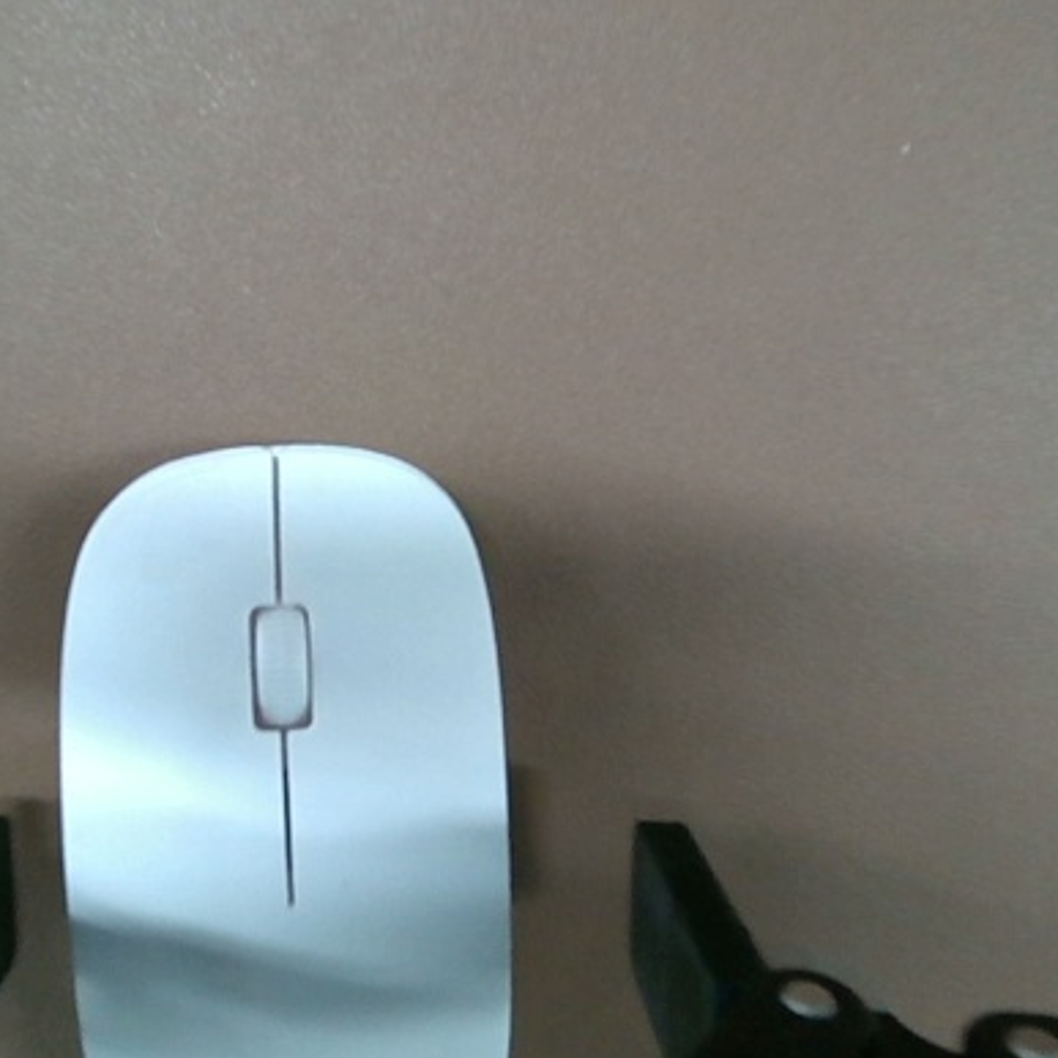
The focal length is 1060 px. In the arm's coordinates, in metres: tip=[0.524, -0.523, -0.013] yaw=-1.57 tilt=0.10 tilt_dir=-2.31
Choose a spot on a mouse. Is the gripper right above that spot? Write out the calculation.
Mouse: pixel (288, 805)
Spot straight below the gripper: (324, 847)
Error right in the image ~ -0.005 m
Error up in the image ~ 0.019 m
Image right, in the arm's axes = (cos(yaw), sin(yaw)) = (cos(-1.57), sin(-1.57)) = (0.001, -1.000)
Image up, in the arm's axes = (-sin(yaw), cos(yaw)) = (1.000, 0.001)
Move = error right * image right + error up * image up = -0.005 * (0.001, -1.000) + 0.019 * (1.000, 0.001) = (0.019, 0.005) m
Goal = tip + move = (0.524, -0.523) + (0.019, 0.005) = (0.543, -0.518) m
Distance to move = sqrt(0.019**2 + 0.005**2) = 0.01965 m
Lined up (within 0.02 m)? 0.01965 < 0.02, so yes
